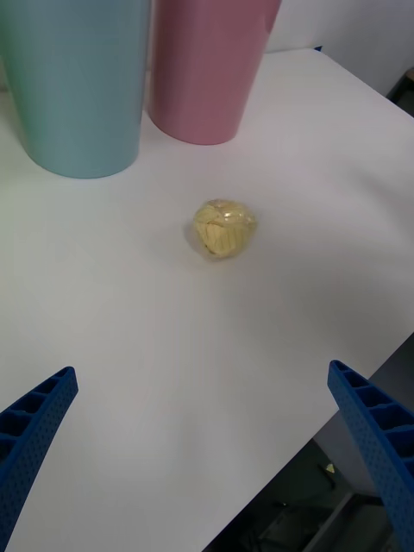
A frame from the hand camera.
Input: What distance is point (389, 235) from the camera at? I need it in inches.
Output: 19.5
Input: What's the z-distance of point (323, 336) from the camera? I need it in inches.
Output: 14.7
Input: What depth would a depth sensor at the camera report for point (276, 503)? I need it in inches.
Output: 29.0
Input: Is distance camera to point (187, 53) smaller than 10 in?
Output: No.
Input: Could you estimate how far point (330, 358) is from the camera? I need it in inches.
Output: 14.2
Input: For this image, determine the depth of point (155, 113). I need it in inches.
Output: 19.8
